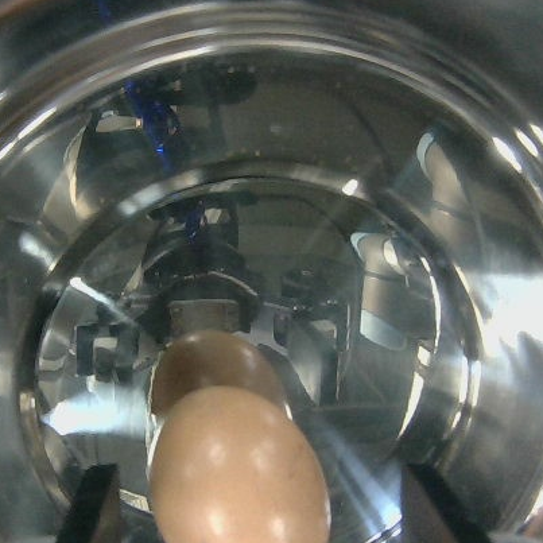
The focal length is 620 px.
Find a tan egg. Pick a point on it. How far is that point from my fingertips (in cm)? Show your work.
Where the fingertips would meet: at (258, 491), depth ~ 16.0 cm
Tan egg: at (237, 484), depth ~ 13.5 cm
Forward = object depth - fingertip depth = 13.5 - 16.0 = -2.5 cm
Right of the fingertips ~ -0.6 cm
Down from the fingertips ~ -1.1 cm
Distance = sqrt(forward**2 + right**2 + down**2) = sqrt((-2.5)**2 + (-0.6)**2 + (-1.1)**2) = 2.8 cm
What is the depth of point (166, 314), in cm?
19.2
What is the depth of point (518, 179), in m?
0.16
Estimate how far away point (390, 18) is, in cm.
12.9
